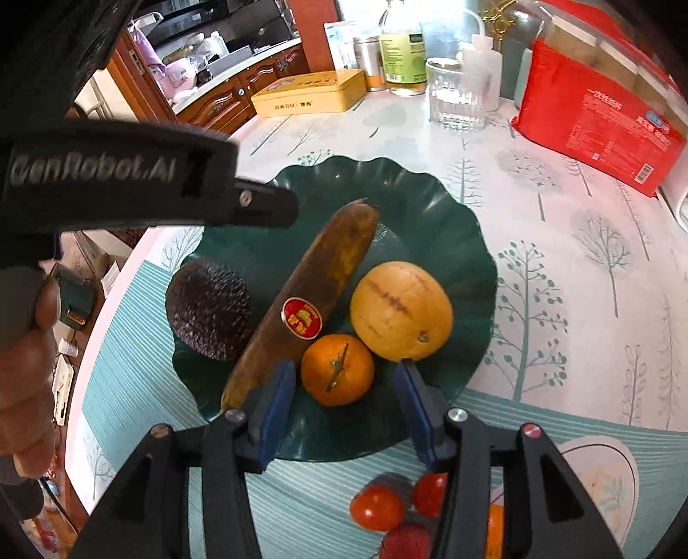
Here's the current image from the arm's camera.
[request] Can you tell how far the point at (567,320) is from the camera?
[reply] Approx. 14.3 cm
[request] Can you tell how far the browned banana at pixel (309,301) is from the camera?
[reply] Approx. 14.3 cm
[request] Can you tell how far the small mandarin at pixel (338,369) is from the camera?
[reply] Approx. 12.6 cm
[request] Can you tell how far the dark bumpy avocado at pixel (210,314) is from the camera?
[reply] Approx. 13.9 cm
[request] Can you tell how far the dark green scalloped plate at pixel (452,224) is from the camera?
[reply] Approx. 17.3 cm
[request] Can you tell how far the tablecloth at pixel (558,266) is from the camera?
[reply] Approx. 16.2 cm
